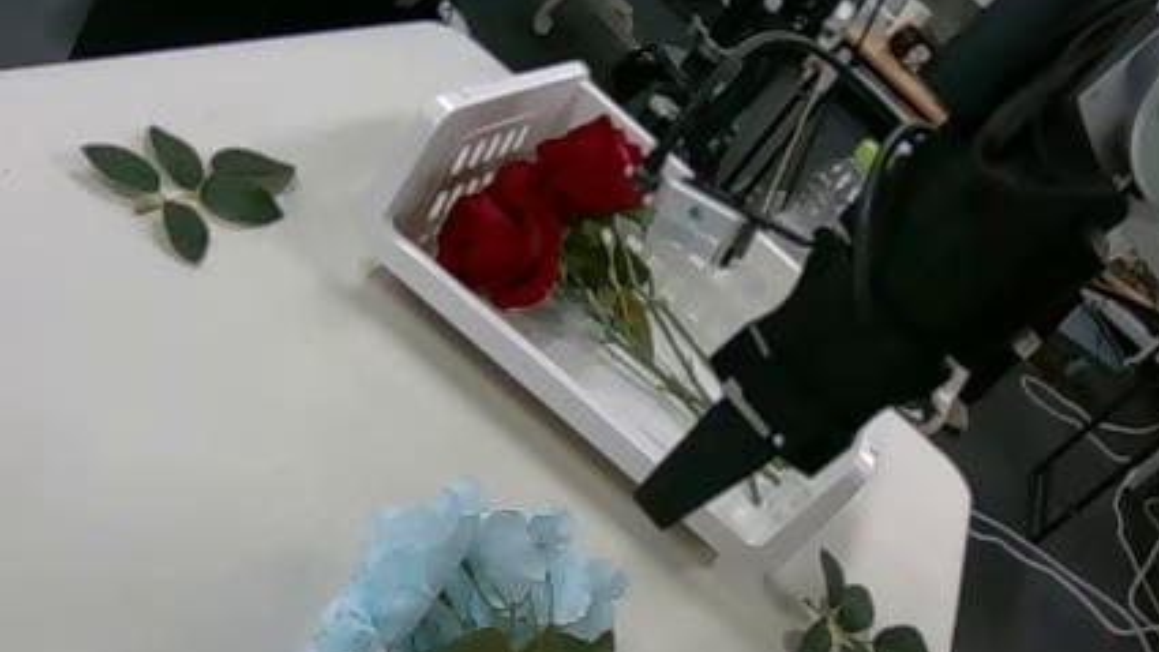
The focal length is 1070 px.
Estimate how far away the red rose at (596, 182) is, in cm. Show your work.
Physical size ≈ 6.3 cm
Edges: (573, 131), (610, 213)
Size in pixels = √((610 − 573)² + (213 − 131)²) = 90 px
Depth = focal length × physical size / size in pixels = 1070 × 6.3 / 90 = 74.9 cm
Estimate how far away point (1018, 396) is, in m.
3.928
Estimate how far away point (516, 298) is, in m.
0.744
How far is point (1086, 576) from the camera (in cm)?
312.7
